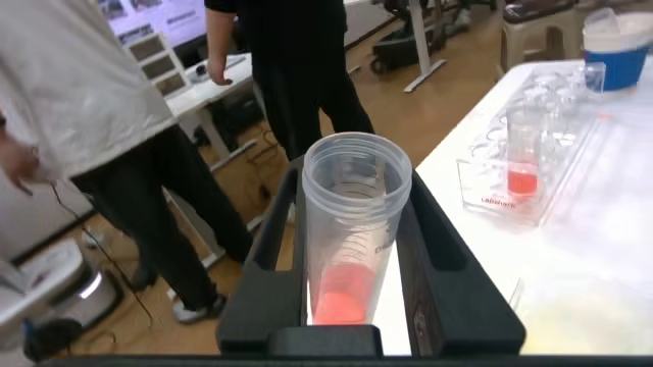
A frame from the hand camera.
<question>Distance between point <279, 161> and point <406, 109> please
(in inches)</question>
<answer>My estimate is 37.6 inches.</answer>
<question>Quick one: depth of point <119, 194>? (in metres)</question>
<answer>About 0.934 metres from the camera.</answer>
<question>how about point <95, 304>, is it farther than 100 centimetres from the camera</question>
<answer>Yes.</answer>
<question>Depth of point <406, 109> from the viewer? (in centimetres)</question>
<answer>227.7 centimetres from the camera.</answer>
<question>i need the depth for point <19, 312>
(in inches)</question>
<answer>Around 53.3 inches.</answer>
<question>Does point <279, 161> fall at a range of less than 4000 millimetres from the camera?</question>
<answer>Yes.</answer>
